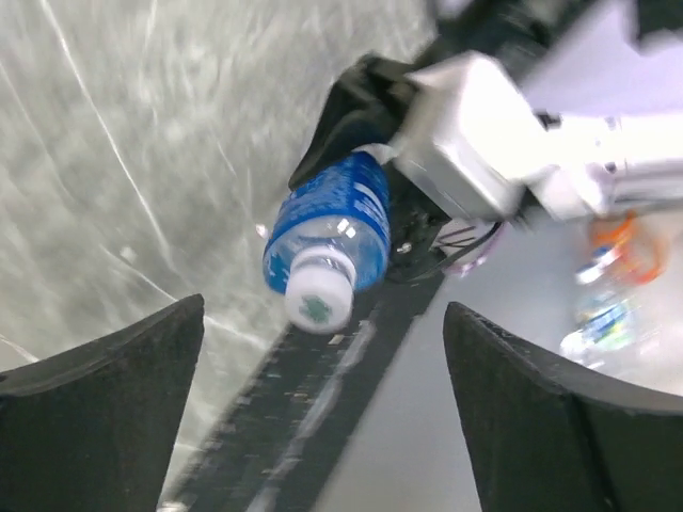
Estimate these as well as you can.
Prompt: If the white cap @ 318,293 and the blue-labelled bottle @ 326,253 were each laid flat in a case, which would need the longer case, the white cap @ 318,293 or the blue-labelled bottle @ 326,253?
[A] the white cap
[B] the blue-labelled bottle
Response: B

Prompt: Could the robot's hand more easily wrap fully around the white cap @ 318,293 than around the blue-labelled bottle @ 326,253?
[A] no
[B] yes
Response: B

